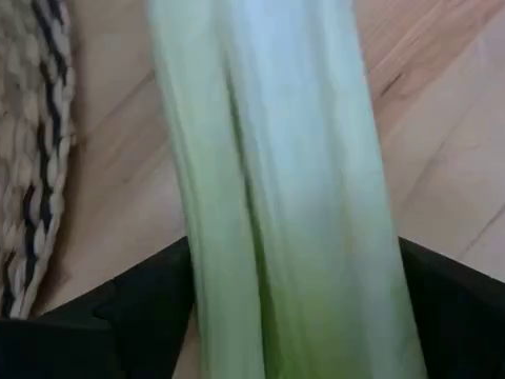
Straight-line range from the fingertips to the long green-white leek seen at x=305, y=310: three centimetres.
